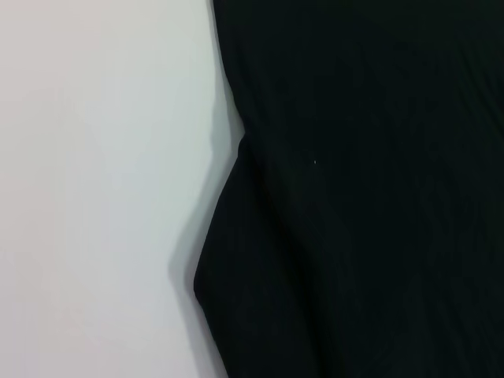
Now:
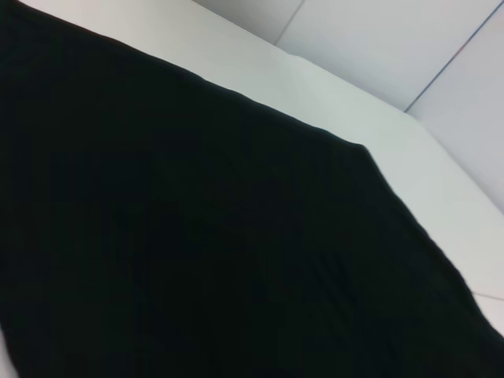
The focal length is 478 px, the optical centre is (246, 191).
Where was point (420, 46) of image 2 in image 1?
out of view
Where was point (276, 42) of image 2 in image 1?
out of view
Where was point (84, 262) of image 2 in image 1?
[294, 53]
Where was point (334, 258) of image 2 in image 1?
[496, 81]
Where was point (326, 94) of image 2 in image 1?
out of view
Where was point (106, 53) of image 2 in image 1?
out of view
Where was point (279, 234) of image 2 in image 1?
[446, 52]
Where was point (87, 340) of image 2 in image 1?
[305, 111]
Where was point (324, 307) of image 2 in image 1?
[485, 120]
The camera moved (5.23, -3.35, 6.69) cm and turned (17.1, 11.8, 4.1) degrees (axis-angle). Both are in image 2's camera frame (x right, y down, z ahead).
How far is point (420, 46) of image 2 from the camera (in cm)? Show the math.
Match in image 1: out of view, so can't triangulate
Depth by eye ≈ 102.9 cm
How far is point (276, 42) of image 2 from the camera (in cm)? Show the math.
Match in image 1: out of view, so can't triangulate
Depth by eye ≈ 92.6 cm
